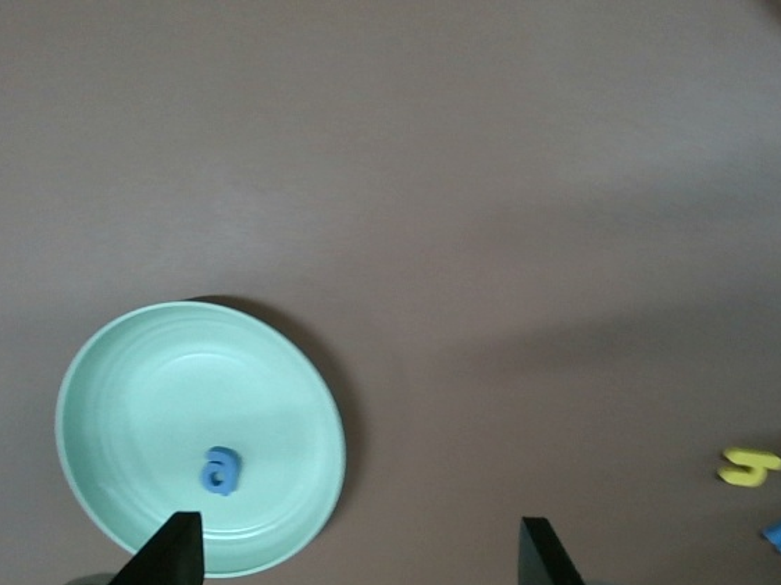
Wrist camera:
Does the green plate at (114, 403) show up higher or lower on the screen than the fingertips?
higher
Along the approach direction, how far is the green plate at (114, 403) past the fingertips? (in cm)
21.8 cm
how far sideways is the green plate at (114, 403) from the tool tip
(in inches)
left 7.5 in
